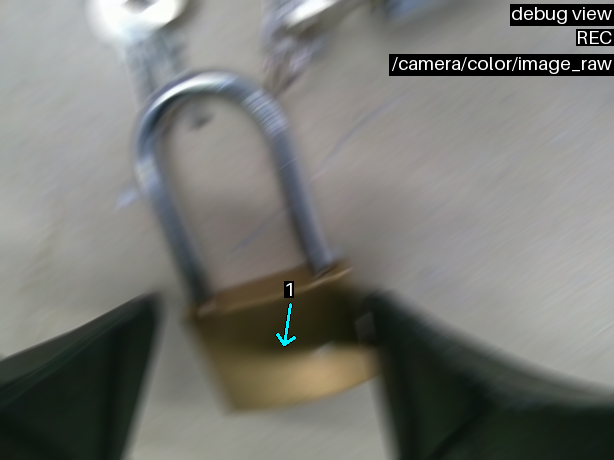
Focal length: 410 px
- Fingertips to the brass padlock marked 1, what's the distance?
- About 0.6 inches.
